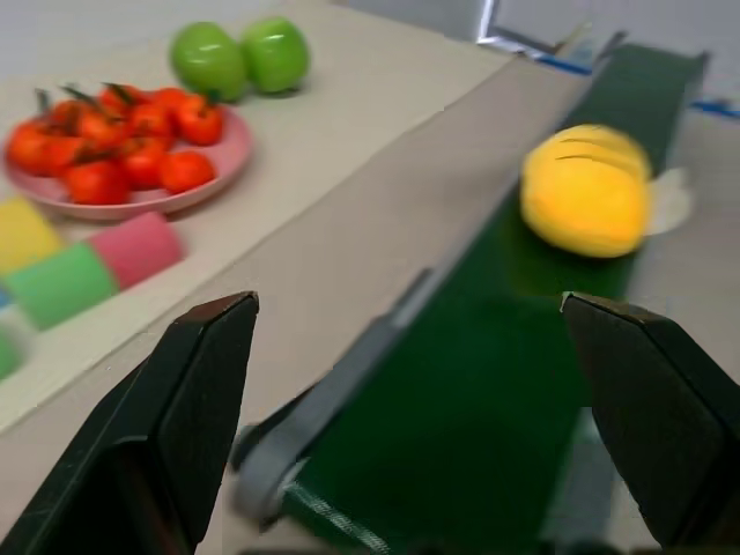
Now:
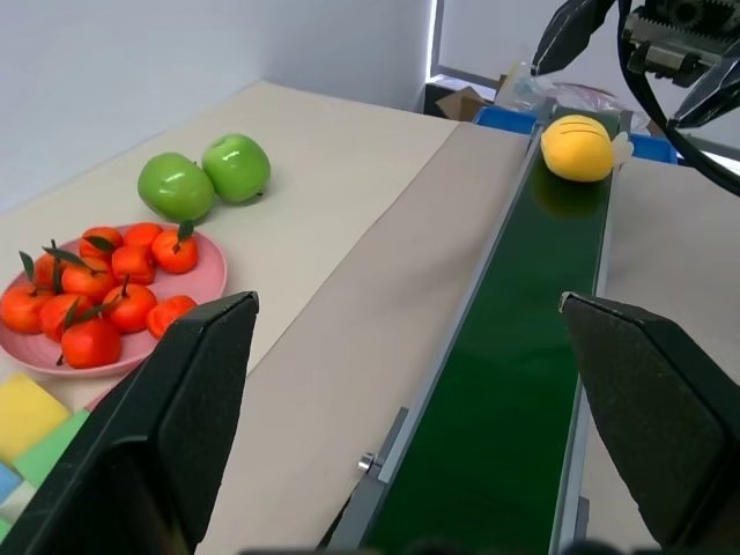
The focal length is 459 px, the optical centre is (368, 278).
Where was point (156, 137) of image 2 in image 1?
hidden
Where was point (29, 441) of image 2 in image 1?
[20, 263]
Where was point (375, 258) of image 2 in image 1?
[406, 162]
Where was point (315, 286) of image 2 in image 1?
[339, 177]
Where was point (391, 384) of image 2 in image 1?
[407, 274]
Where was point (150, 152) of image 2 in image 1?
hidden
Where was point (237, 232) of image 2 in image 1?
[266, 120]
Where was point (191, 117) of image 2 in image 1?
[234, 17]
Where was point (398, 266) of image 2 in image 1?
[430, 172]
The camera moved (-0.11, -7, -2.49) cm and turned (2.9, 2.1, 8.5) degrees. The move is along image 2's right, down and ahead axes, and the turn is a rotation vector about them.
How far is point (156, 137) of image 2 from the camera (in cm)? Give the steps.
In image 1: hidden, so can't triangulate
Depth by eye ≈ 67.3 cm
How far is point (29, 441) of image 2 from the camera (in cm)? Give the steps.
In image 1: (20, 263)
Lens distortion: small
Corrected for the turn = (20, 263) rotated by (-2.9, -2.1, -8.5) degrees = (-5, 341)
Shift in y = 341 - 441 = -100 px
Pixels from centre = 341 - 278 = 63 px
Depth = (focal length · move down - pixels from centre · move ahead) / shift = (459 · (-7) - 63 · (-2.49)) / (-100) = (-3213 - (-156.87)) / (-100) = -3056.13 / (-100) = 30.6 cm
